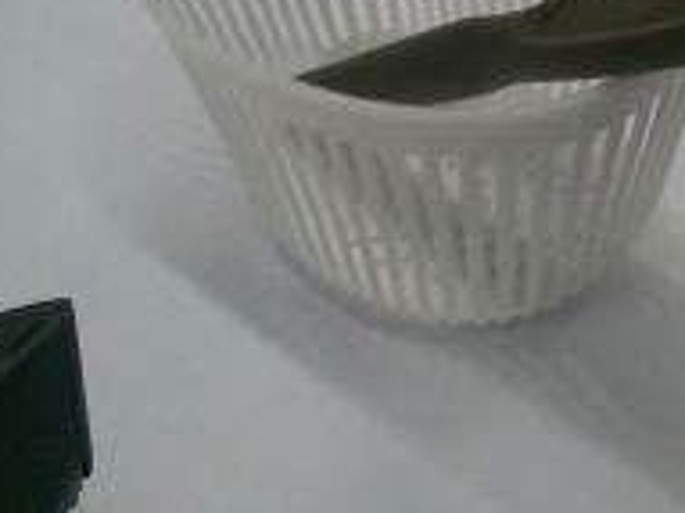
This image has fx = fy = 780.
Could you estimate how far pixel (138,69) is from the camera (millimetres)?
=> 305 millimetres
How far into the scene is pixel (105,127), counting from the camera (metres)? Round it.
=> 0.29 metres
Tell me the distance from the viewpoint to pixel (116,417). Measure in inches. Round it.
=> 9 inches
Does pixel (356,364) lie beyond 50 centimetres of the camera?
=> no
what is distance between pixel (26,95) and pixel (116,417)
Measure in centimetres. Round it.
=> 15 centimetres
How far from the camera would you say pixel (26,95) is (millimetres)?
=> 310 millimetres
